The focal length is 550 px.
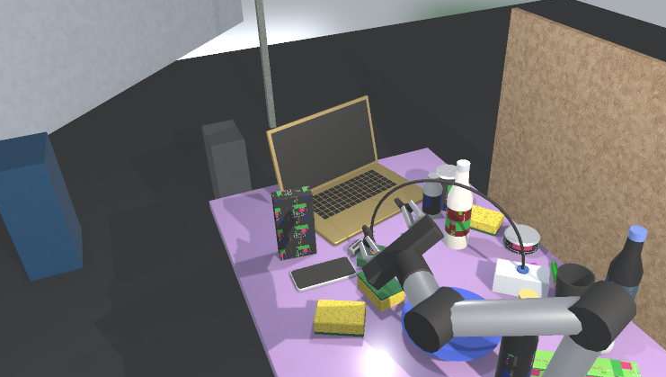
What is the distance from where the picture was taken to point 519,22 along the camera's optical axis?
1.66m

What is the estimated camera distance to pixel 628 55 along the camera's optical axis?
1.33m

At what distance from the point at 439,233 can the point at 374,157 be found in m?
0.91

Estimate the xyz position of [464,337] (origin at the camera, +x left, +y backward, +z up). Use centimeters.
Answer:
(-26.8, -113.1, -30.4)

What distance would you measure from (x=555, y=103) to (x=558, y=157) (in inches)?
6.25

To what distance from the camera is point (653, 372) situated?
1.05 m

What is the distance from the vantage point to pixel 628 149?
4.586 feet

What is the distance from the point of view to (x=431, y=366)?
3.540 ft

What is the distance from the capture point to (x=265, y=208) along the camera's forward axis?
1557 mm

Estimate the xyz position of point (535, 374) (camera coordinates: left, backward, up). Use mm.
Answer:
(-378, -1035, -347)

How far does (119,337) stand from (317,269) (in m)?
1.45

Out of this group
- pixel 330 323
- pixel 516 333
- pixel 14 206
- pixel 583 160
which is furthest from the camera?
pixel 14 206

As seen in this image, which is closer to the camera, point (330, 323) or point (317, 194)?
point (330, 323)

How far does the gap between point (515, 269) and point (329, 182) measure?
0.61m

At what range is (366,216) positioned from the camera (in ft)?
4.87

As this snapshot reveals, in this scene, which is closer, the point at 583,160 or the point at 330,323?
the point at 330,323

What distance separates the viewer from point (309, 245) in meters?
1.36
